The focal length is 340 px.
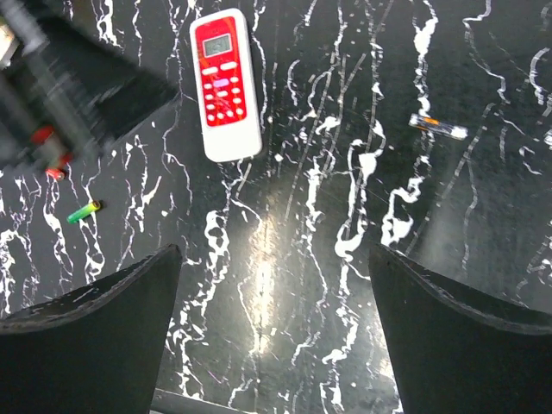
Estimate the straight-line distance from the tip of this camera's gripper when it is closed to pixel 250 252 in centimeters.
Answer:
18.2

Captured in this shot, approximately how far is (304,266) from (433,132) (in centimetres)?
15.9

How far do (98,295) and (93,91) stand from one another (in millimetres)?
129

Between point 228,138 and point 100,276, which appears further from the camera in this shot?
point 100,276

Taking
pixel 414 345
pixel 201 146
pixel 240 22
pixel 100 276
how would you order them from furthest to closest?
pixel 100 276, pixel 201 146, pixel 240 22, pixel 414 345

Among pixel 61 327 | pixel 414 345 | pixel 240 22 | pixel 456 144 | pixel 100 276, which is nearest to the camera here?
pixel 61 327

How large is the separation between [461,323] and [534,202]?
24.1 centimetres

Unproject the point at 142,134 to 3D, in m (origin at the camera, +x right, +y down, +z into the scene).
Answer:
(-0.145, -0.080, 0.356)

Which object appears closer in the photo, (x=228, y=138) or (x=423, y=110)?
(x=423, y=110)

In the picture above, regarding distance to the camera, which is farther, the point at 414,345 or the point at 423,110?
the point at 423,110

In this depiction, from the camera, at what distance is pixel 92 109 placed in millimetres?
170

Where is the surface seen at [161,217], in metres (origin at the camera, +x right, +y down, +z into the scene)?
(-0.124, 0.007, 0.355)

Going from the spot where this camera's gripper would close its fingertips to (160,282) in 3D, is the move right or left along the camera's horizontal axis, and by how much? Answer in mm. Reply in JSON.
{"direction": "left", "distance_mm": 42}

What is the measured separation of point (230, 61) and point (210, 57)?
0.82 inches

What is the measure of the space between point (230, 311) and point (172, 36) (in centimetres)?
28.4

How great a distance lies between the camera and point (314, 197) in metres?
0.31

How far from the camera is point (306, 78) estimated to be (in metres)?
0.30

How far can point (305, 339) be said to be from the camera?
0.32m

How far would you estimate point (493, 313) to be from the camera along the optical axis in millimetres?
74

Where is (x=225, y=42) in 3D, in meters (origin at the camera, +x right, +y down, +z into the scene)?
(-0.049, -0.152, 0.305)

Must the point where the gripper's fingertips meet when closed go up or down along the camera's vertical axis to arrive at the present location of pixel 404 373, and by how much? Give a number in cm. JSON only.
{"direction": "down", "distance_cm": 3.3}

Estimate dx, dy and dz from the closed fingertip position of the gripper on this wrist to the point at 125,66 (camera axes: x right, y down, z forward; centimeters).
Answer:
(-8.7, -10.2, 4.4)

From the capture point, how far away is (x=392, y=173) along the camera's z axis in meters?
0.28

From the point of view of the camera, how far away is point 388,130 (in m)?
0.28

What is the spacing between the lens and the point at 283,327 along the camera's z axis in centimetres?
32.3

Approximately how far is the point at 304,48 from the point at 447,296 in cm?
27.1

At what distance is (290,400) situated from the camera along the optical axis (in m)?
0.33
